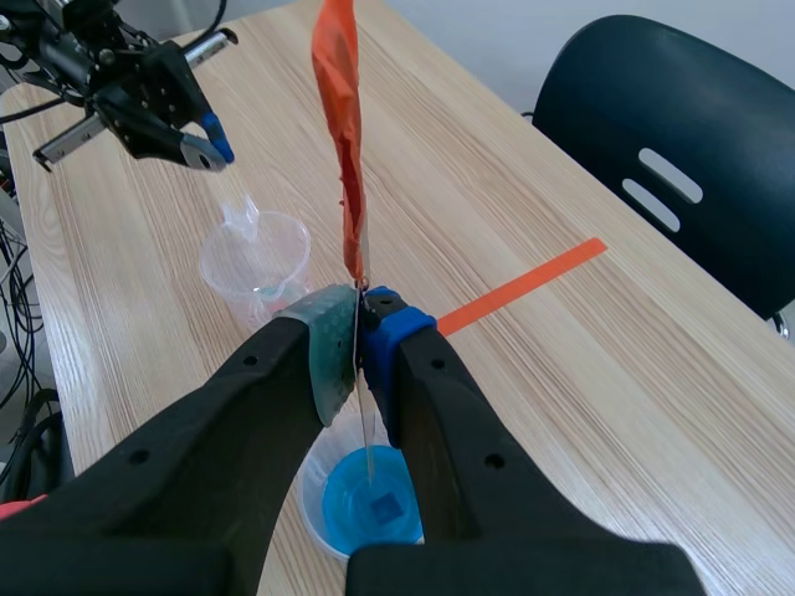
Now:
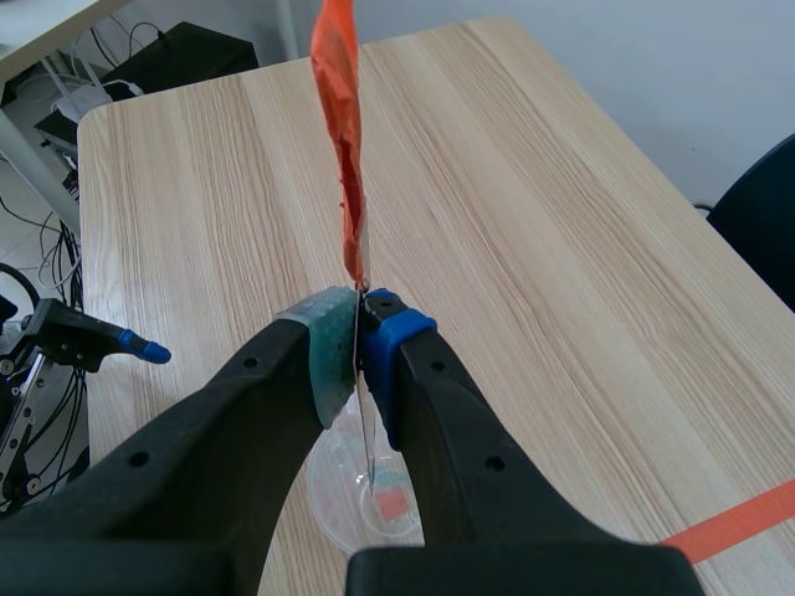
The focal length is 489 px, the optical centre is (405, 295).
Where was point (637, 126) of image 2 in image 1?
[495, 73]
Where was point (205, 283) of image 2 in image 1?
[125, 196]
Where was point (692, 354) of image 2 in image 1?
[497, 191]
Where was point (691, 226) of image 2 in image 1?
[500, 112]
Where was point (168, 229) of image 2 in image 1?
[90, 164]
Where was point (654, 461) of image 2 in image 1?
[468, 257]
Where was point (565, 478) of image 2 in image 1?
[405, 276]
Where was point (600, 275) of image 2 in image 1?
[431, 151]
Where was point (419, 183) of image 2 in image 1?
[291, 109]
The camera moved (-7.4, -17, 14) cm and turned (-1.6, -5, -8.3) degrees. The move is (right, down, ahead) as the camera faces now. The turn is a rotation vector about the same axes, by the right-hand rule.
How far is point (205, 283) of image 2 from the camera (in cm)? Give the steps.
Same point in image 1: (125, 196)
Lens distortion: small
Corrected for the turn = (125, 196) rotated by (1.6, 5, 8.3) degrees = (194, 151)
Disparity in y = 151 - 283 = -132 px
Pixels from centre = 151 - 295 = -144 px
Depth = (focal length · move down - pixels from centre · move ahead) / disparity = (489 · (-17) - (-144) · 14) / (-132) = (-8313 - (-2016)) / (-132) = -6297 / (-132) = 47.7 cm
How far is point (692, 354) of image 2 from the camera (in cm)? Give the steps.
Same point in image 1: (497, 191)
Lens distortion: small
Corrected for the turn = (497, 191) rotated by (1.6, 5, 8.3) degrees = (558, 192)
Disparity in y = 192 - 354 = -162 px
Pixels from centre = 192 - 295 = -103 px
Depth = (focal length · move down - pixels from centre · move ahead) / disparity = (489 · (-17) - (-103) · 14) / (-162) = (-8313 - (-1442)) / (-162) = -6871 / (-162) = 42.4 cm
